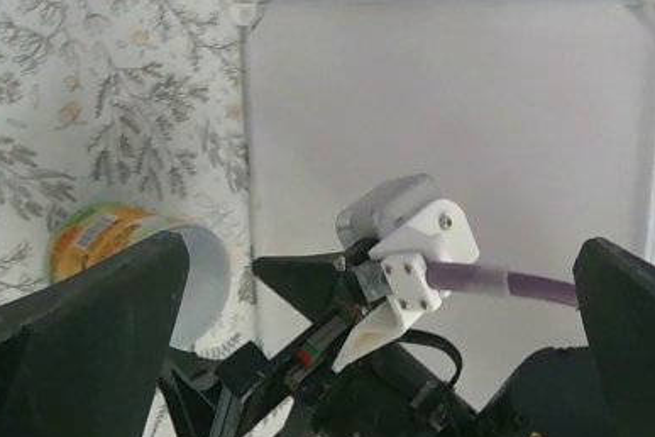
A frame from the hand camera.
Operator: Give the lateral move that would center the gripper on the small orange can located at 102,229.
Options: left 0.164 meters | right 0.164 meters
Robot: left 0.164 meters
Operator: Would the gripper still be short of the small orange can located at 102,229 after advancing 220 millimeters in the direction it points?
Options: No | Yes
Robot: No
